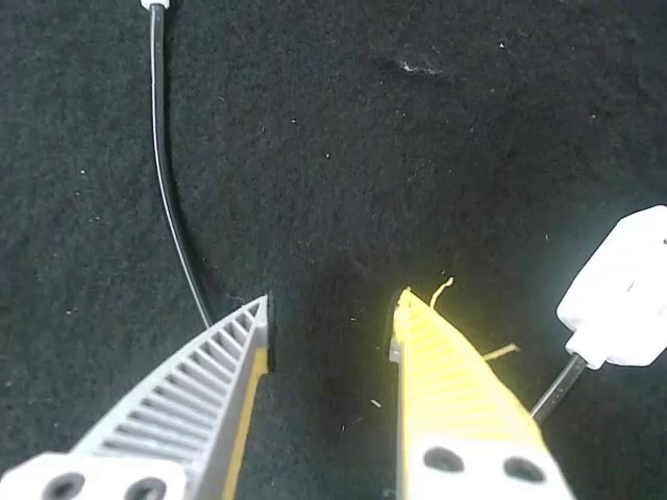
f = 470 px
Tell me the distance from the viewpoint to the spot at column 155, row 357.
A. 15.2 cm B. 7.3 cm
A.
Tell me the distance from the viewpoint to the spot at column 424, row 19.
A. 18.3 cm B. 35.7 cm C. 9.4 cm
A.
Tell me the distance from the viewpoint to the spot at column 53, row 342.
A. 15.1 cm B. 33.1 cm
A.
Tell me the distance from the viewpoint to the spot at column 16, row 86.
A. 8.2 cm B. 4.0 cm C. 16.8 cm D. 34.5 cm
C.
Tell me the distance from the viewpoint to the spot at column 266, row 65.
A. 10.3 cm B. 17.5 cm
B.
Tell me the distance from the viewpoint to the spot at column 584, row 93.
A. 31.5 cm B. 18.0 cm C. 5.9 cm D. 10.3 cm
B.
